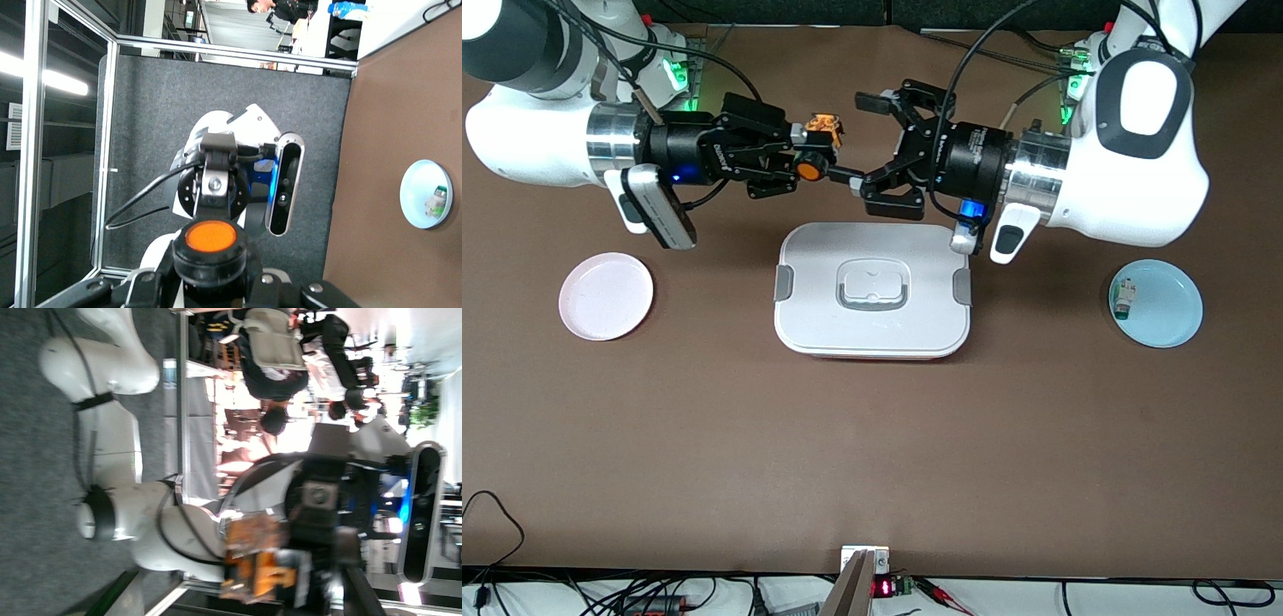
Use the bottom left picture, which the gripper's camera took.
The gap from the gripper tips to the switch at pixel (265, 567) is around 14.3 cm.
